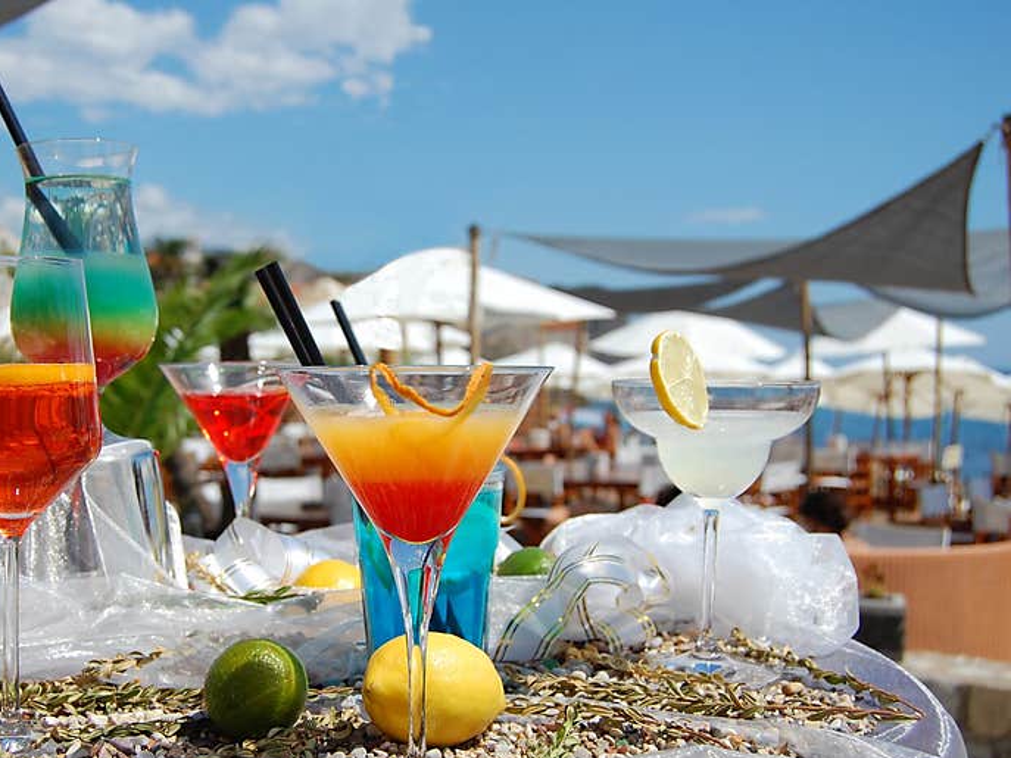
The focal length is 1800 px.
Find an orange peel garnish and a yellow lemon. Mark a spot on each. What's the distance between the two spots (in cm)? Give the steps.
Orange peel garnish: pixel (417, 396), depth ≈ 73.6 cm
Yellow lemon: pixel (445, 689), depth ≈ 79.9 cm
Difference in the image plane ≈ 12.8 cm
Depth difference = 79.9 - 73.6 = 6.3 cm
Straight-line distance = √(difference in the image plane² + depth difference²) = √(12.8² + 6.3²) = 14.3 cm
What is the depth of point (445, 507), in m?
0.767
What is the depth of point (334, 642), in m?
0.944
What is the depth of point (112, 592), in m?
0.992
